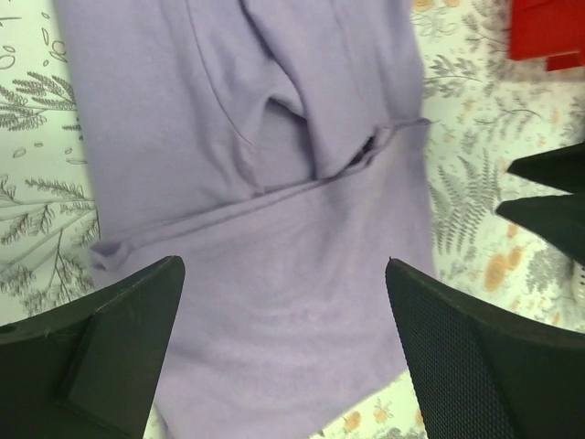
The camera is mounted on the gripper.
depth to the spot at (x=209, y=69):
8 inches
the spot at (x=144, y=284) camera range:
4 inches
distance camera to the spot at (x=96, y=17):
7 inches
